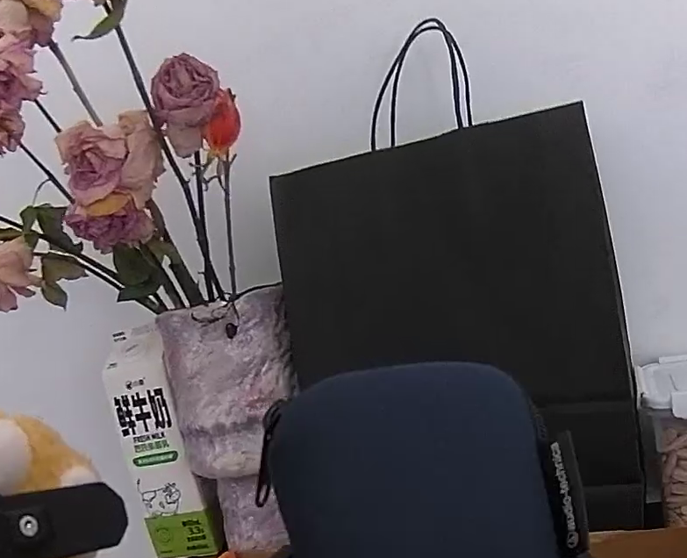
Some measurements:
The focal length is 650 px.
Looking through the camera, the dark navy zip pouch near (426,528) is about 11.2cm away.
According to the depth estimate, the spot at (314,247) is 50.2cm from the camera.
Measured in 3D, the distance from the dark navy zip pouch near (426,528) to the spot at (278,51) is 57.6cm.
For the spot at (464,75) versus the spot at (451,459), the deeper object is the spot at (464,75).
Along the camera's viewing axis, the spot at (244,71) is 63.0cm out.
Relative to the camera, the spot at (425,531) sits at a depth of 11.2cm.
